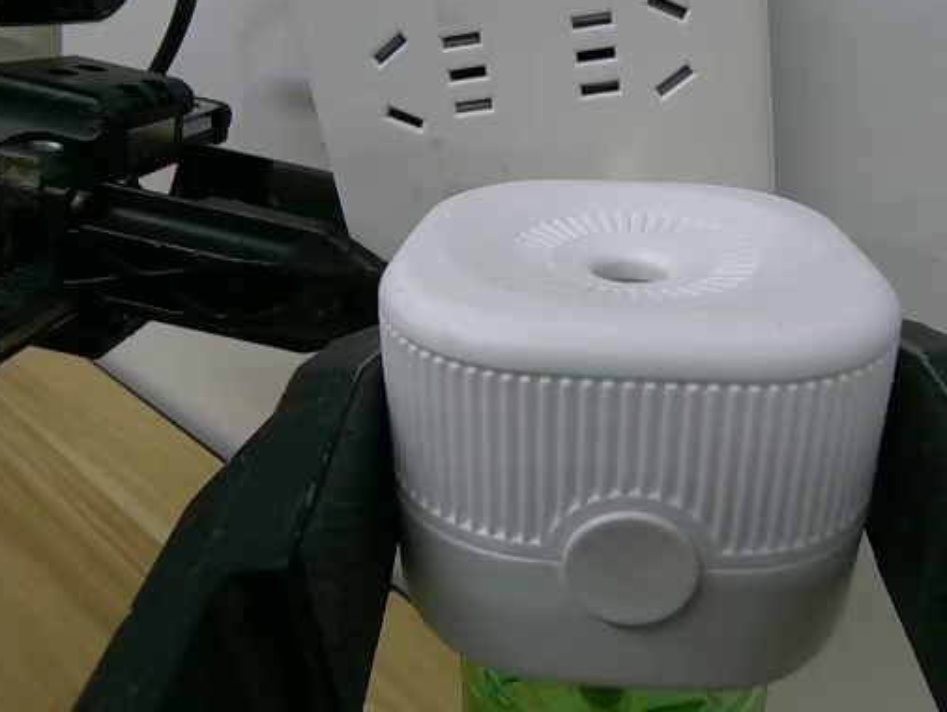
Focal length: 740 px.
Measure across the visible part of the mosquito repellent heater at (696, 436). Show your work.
Actual size ≈ 5.0 cm
Opposite edges: (389, 426), (878, 443)
Apparent size = √((878 - 389)² + (443 - 426)²) = 489 px
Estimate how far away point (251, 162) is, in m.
0.171
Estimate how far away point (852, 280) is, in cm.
7.7
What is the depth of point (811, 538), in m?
0.072
